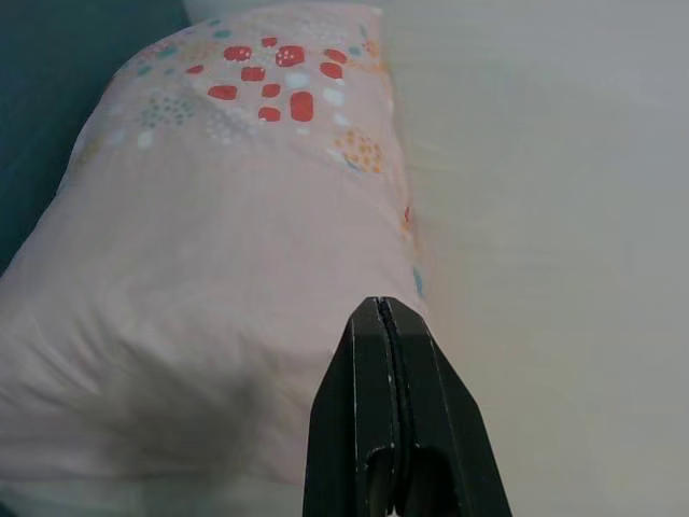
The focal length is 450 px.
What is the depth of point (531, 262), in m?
0.432
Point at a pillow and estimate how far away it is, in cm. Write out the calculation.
Pixel: (230, 209)
Edge pixels: (25, 243), (412, 243)
Size in pixels = 412 − 25 = 387 px
True size ≈ 31.4 cm
Depth = focal length × true size / size in pixels = 450 × 31.4 / 387 = 36.5 cm
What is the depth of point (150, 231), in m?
0.337
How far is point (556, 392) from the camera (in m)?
0.362
